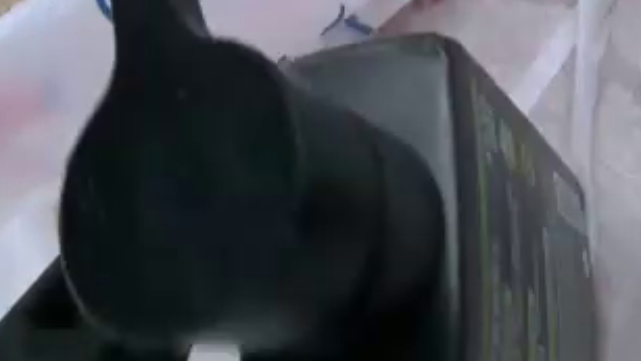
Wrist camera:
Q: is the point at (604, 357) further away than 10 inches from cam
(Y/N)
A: N
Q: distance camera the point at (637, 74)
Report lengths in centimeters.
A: 17.6 centimeters
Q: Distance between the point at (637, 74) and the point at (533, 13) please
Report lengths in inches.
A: 1.5 inches
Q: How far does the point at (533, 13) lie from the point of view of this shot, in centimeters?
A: 19.5 centimeters
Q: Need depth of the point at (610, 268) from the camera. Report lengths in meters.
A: 0.158 meters
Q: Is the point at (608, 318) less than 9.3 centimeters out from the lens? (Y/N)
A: N
